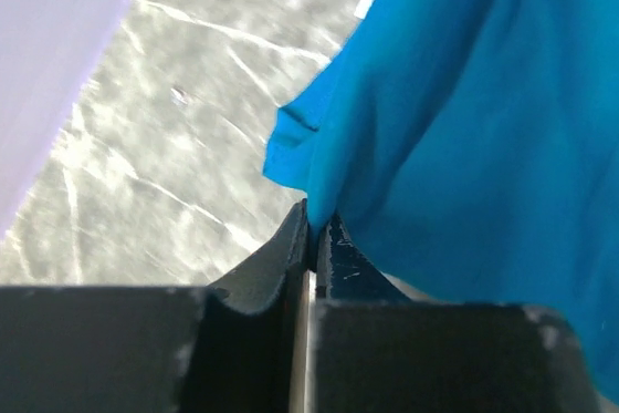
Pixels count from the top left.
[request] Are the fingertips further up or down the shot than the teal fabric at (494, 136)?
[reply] down
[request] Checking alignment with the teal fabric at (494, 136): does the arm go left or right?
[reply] right
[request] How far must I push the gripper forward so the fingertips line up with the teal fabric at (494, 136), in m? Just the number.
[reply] 0.030
